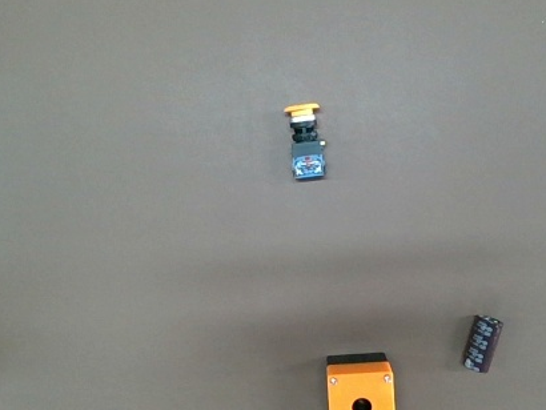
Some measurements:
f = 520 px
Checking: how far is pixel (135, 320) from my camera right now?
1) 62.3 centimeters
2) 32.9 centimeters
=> 1) 62.3 centimeters
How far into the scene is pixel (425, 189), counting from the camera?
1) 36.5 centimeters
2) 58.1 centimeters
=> 2) 58.1 centimeters
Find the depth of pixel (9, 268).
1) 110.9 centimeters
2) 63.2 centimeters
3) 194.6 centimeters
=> 2) 63.2 centimeters
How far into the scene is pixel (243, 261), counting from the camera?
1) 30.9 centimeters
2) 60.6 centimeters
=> 2) 60.6 centimeters
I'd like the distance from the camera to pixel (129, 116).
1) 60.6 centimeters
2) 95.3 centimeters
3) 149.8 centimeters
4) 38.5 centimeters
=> 1) 60.6 centimeters
